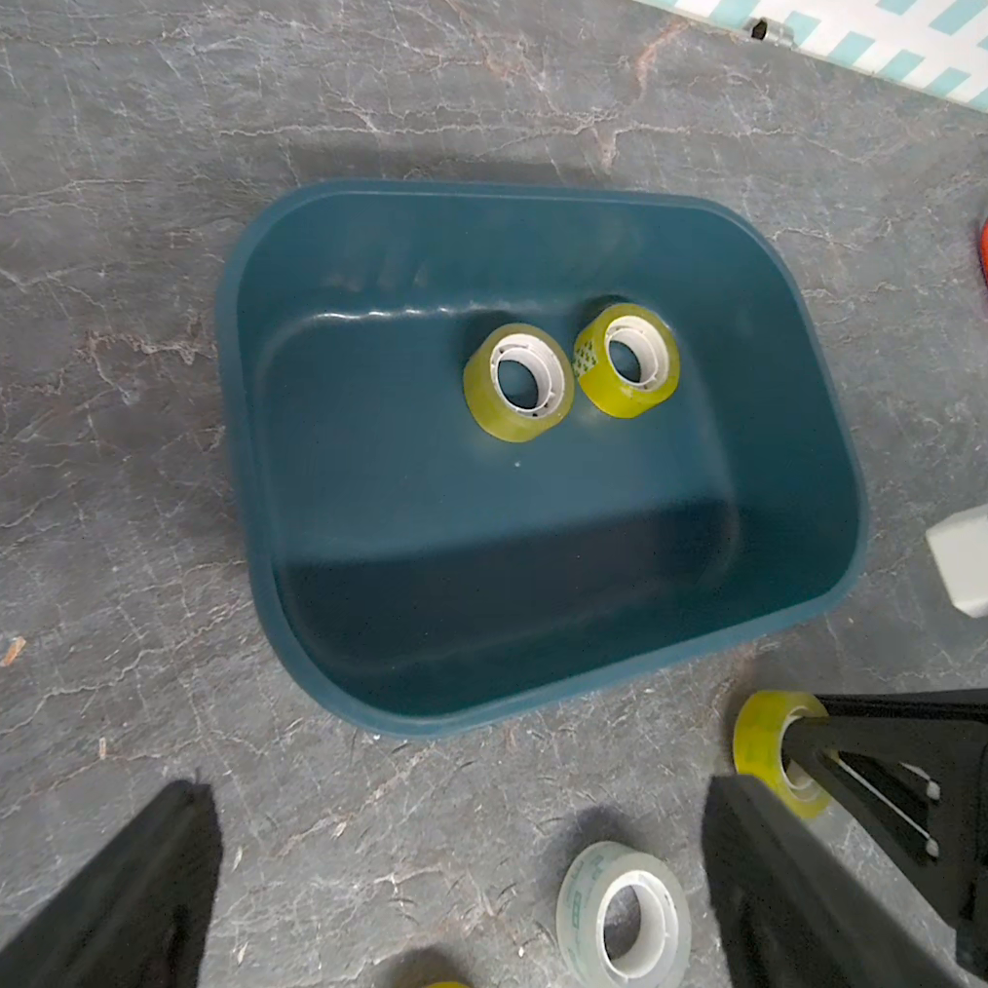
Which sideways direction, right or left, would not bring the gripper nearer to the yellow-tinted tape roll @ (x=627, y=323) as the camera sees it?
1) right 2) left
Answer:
2
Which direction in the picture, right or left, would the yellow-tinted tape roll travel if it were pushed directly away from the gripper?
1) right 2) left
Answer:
1
